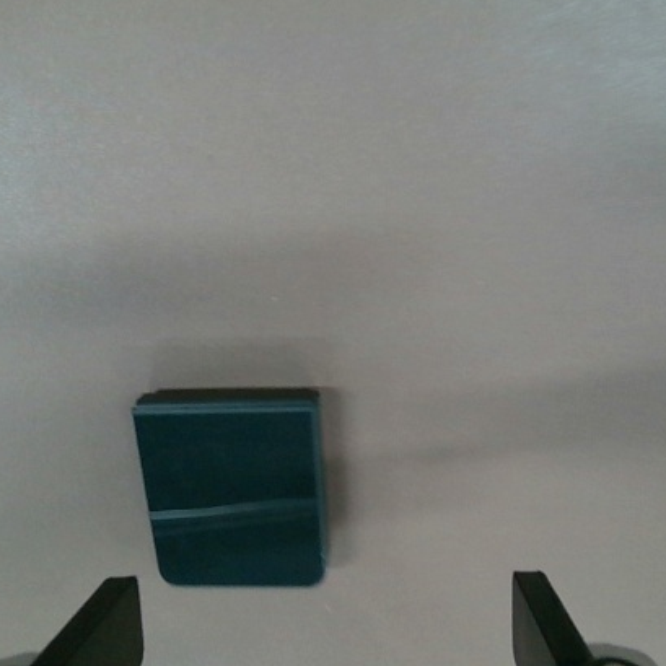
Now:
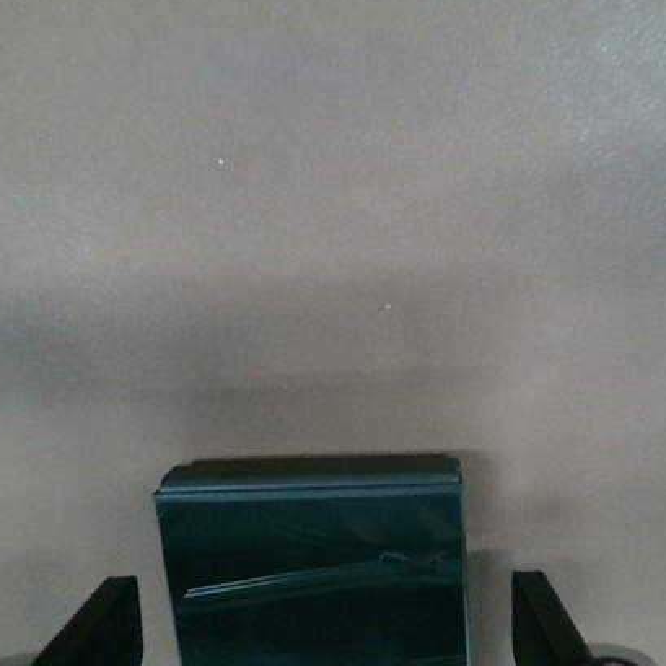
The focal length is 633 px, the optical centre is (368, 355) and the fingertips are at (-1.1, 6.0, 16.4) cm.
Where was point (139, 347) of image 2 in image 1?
[115, 296]
